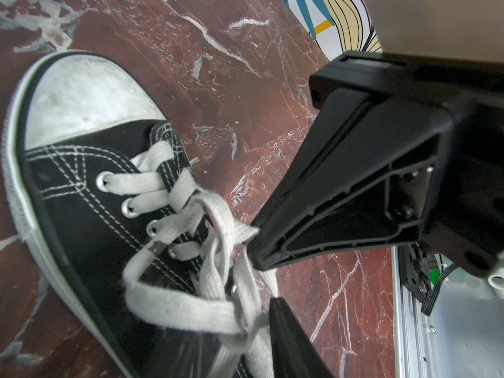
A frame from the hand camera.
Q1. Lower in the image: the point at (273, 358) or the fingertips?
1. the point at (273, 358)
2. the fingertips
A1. 1

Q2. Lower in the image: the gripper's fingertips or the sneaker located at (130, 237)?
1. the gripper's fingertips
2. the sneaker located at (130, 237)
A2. 1

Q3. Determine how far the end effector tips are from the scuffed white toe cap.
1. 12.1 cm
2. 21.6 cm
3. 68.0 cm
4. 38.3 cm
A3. 1

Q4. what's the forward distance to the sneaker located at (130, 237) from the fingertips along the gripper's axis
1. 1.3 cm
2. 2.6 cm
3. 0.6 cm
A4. 2

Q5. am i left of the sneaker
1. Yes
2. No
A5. 2

